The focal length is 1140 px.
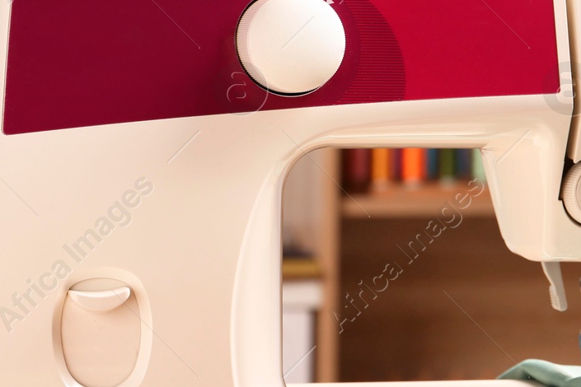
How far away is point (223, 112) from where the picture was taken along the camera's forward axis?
0.87 metres

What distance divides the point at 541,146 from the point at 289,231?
205cm

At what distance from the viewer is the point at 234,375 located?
87cm

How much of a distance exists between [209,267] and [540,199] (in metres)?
0.28

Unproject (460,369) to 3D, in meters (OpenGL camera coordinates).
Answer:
(0.43, -0.44, -2.84)

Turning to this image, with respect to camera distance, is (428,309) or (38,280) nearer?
(38,280)

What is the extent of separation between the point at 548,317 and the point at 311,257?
0.67m

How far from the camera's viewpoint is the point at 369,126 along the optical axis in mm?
900

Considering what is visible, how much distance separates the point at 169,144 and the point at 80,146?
0.06 metres

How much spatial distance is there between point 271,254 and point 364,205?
1.58 metres

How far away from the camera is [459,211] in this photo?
102 inches

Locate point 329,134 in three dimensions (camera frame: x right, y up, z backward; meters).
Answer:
(0.03, 0.05, -0.90)

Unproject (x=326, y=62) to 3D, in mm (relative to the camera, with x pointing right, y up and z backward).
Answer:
(28, 98, -866)

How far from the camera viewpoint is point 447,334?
2.84 metres

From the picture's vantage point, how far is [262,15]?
34.1 inches

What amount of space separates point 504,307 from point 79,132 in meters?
2.10

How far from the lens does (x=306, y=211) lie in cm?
282

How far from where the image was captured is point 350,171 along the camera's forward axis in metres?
2.53

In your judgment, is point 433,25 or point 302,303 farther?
point 302,303

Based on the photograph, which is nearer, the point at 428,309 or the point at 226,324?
the point at 226,324

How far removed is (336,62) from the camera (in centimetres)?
87
